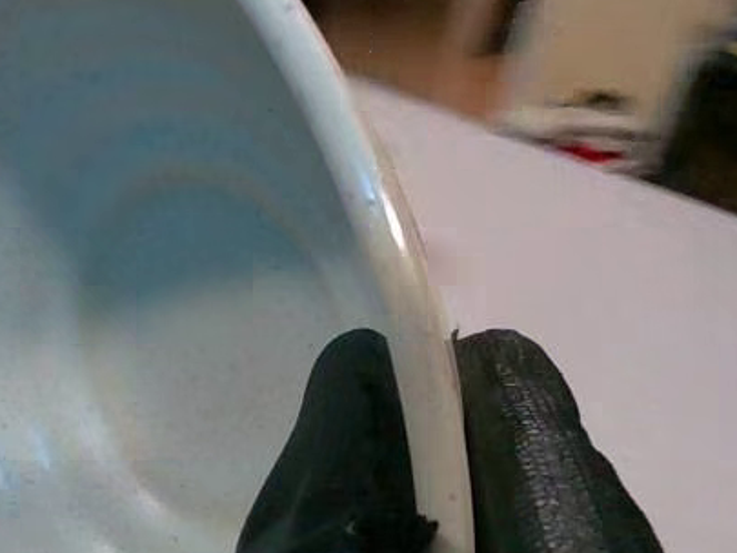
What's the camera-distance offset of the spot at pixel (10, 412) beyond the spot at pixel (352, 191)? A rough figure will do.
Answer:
Around 0.08 m, I think.
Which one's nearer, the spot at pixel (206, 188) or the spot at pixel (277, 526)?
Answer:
The spot at pixel (277, 526) is nearer.
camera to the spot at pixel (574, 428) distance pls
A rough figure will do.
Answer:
Depth: 0.07 m.
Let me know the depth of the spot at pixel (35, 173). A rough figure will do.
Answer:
About 0.13 m from the camera.
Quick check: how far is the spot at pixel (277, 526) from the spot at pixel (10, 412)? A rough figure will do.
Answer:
0.10 m or so.
